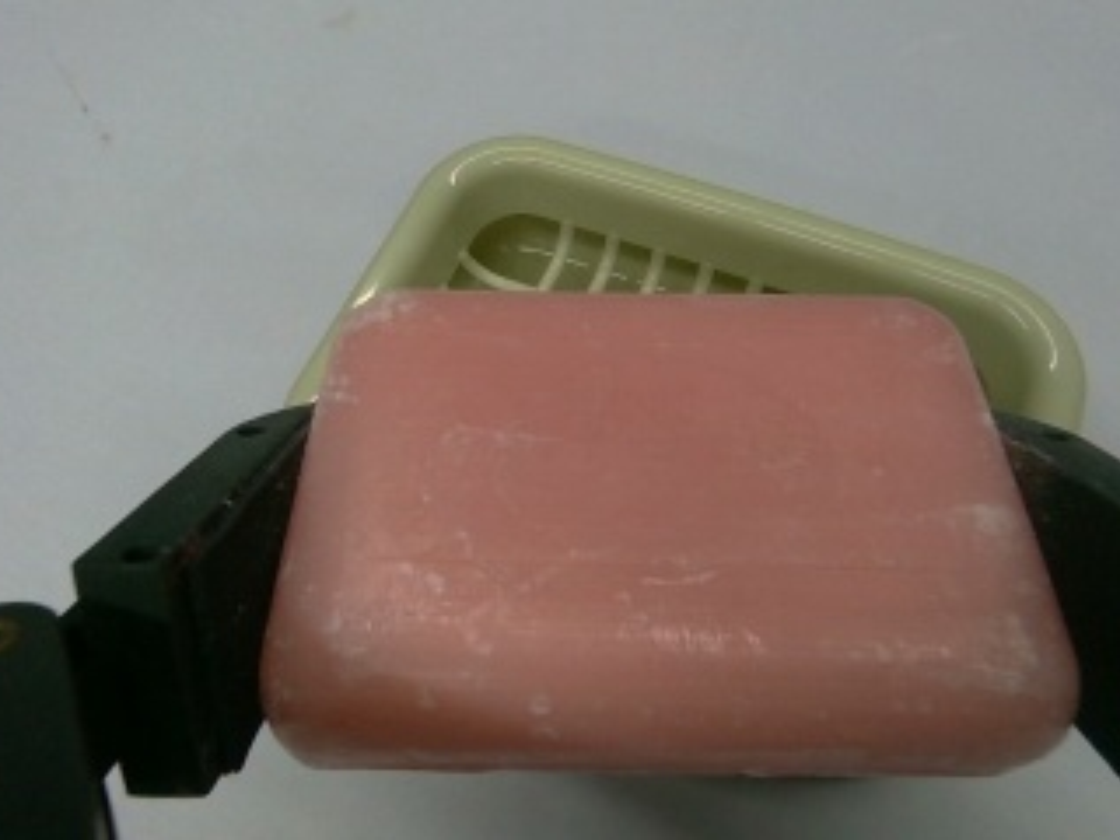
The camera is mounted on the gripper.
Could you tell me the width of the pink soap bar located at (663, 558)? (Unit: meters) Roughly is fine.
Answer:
0.05 m
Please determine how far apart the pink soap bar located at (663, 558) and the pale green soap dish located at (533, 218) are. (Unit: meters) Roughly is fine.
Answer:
0.10 m
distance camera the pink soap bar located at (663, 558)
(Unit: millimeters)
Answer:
70 mm
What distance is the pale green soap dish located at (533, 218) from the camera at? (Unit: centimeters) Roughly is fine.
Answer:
15 cm
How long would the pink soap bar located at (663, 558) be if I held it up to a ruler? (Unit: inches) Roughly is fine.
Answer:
3 in
